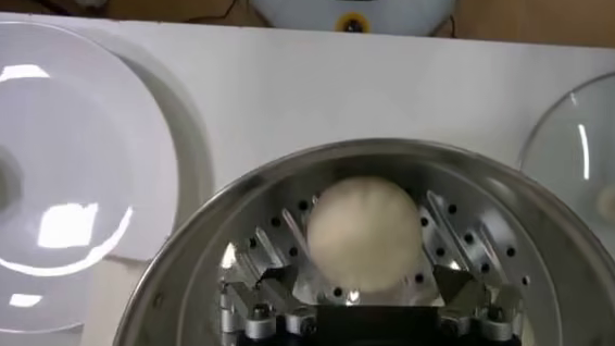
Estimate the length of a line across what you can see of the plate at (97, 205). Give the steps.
Physical size: about 26.1 cm
Opposite edges: (88, 40), (88, 287)
Apparent size = 287 - 40 = 247 px
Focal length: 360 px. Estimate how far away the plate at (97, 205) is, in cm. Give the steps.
Distance = focal length * physical size / apparent size = 360 * 26.1 / 247 = 38.0 cm
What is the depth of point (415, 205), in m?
0.256
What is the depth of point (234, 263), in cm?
26.1
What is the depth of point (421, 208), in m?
0.256
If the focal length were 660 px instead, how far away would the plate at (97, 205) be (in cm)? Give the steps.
Distance = focal length * physical size / apparent size = 660 * 26.1 / 247 = 69.7 cm
